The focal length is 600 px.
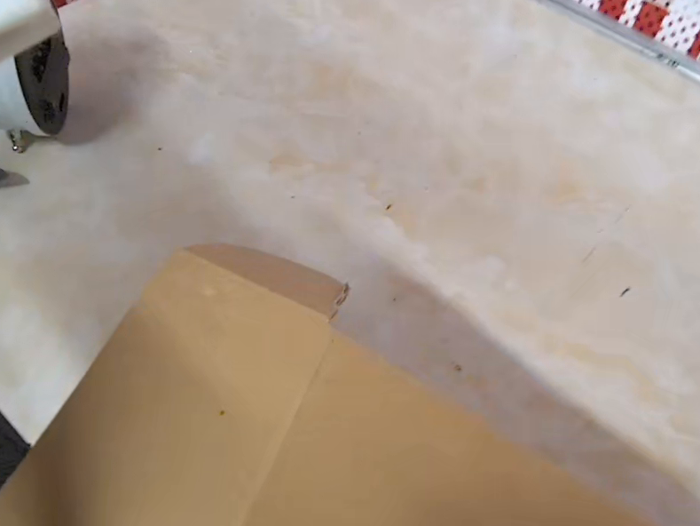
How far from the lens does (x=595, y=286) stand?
30.0 centimetres

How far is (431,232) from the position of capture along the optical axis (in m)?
0.325

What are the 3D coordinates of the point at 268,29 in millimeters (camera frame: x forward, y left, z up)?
(444, 59, 156)

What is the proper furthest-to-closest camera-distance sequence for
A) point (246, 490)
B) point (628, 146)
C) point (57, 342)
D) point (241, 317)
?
point (628, 146), point (57, 342), point (241, 317), point (246, 490)

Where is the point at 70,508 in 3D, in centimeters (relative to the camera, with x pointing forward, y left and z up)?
(12.5, 6.0, -5.0)

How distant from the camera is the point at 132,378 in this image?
14.5 cm

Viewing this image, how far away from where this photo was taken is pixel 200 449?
0.138 meters

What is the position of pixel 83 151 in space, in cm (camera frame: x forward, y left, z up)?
(37.4, 16.4, 6.3)

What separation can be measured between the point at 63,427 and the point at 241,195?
223mm

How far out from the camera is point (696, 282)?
29.8 centimetres

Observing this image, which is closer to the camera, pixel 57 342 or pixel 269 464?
pixel 269 464

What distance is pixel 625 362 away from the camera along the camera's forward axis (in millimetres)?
273

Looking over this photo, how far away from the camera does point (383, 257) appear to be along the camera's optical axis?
1.037 feet

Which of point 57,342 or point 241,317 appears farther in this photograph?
point 57,342

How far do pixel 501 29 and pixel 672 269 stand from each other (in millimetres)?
210

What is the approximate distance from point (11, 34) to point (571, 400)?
0.243 meters

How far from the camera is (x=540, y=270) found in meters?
0.307

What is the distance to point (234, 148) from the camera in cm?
36.9

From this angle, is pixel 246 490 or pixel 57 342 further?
pixel 57 342

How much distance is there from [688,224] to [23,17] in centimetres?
32.4

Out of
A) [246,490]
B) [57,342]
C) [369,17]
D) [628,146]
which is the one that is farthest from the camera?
[369,17]

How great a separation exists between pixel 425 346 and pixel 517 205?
101 mm
